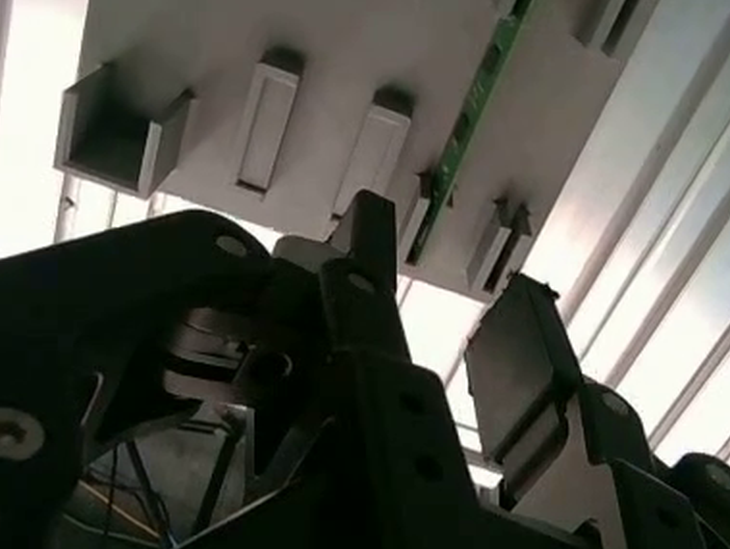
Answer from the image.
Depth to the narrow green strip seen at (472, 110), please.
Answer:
Roughly 0.301 meters
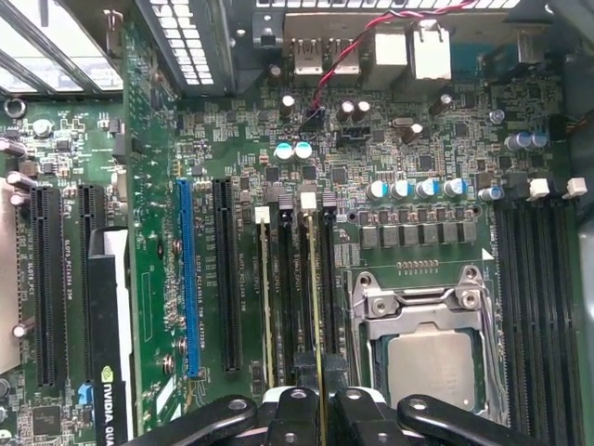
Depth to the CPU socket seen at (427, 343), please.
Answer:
Roughly 0.180 meters
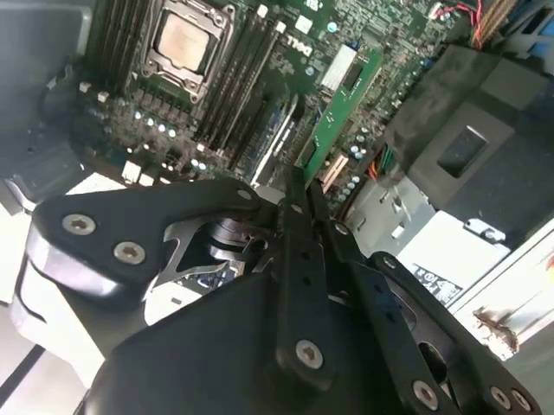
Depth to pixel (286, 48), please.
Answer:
Roughly 0.333 meters
